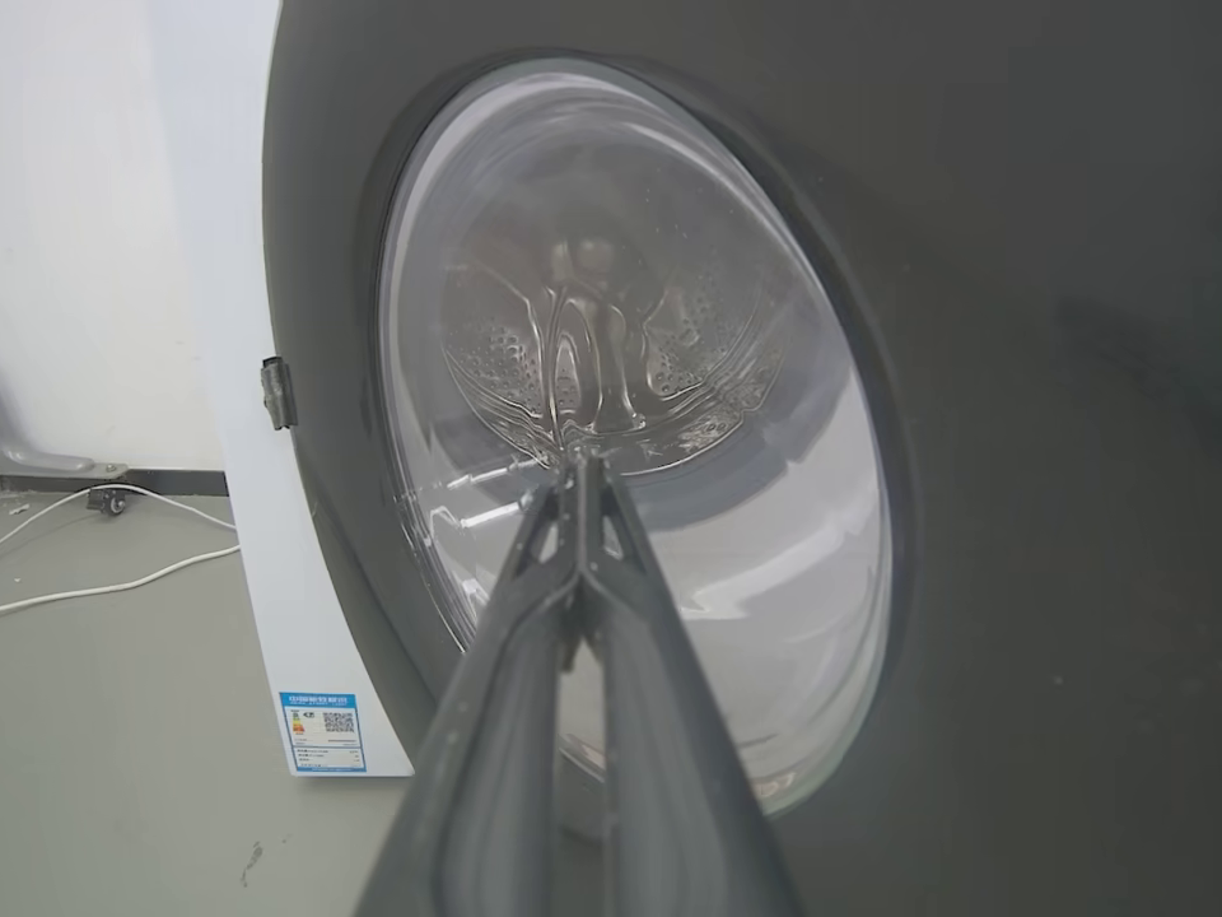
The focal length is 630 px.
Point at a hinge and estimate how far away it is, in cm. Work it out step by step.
Pixel: (278, 422)
Edge pixels: (272, 357), (283, 428)
Span in the image = sqrt((283 - 272)^2 + (428 - 357)^2) = 72 px
Real span: about 4.8 cm
Depth = focal length * real span / span in the image = 630 * 4.8 / 72 = 42.0 cm
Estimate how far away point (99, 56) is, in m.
0.824
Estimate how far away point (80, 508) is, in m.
1.085
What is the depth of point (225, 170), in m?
0.380
